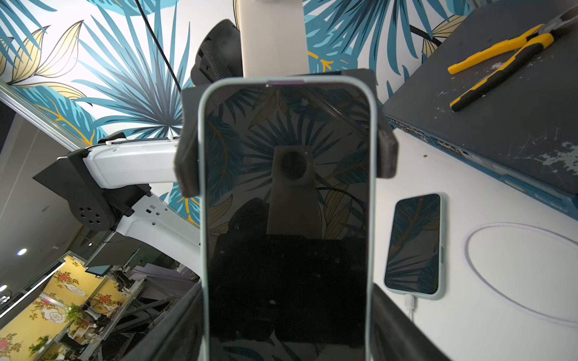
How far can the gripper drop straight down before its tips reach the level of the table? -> To bring its tips level with the table, the hand must descend 9.0 inches.
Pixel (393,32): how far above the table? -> Relative to the table, the height of pixel (393,32) is 6.2 inches.
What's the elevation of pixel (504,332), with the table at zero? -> Measured up from the table, pixel (504,332) is at 0.0 inches.
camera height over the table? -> The lens's height over the table is 11.4 inches.
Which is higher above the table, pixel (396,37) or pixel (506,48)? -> The one that's higher is pixel (396,37).
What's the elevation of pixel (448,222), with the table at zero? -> Measured up from the table, pixel (448,222) is at 0.0 inches.
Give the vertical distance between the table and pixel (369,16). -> Relative to the table, the height of pixel (369,16) is 9.0 inches.
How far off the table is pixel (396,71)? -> Pixel (396,71) is 3.2 inches above the table.
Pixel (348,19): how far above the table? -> Pixel (348,19) is 10.3 inches above the table.
